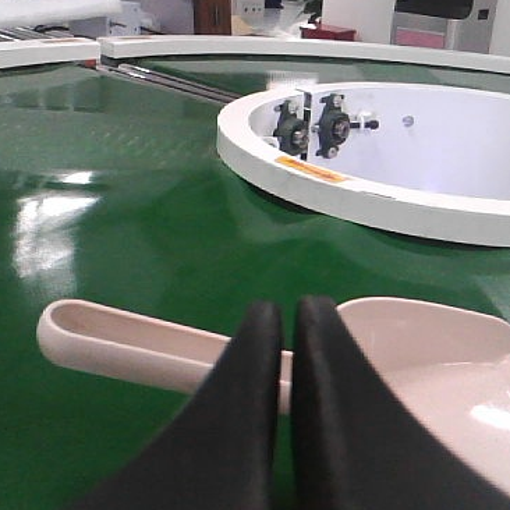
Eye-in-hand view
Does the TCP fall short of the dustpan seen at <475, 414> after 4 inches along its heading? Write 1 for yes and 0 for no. 1
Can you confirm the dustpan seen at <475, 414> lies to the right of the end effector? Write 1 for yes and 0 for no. 1
